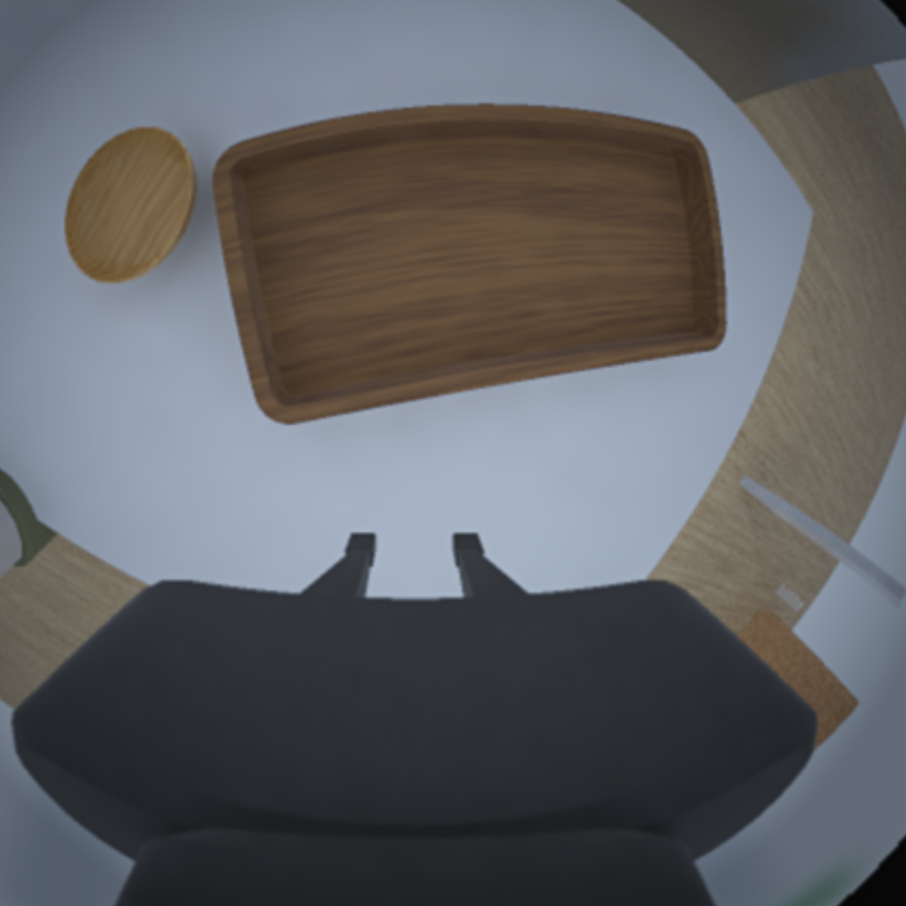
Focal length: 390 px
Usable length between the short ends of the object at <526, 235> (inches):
10.1
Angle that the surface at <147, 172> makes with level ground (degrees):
0
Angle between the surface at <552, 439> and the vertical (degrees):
90
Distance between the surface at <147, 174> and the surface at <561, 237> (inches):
9.1
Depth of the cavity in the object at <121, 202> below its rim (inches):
0.8
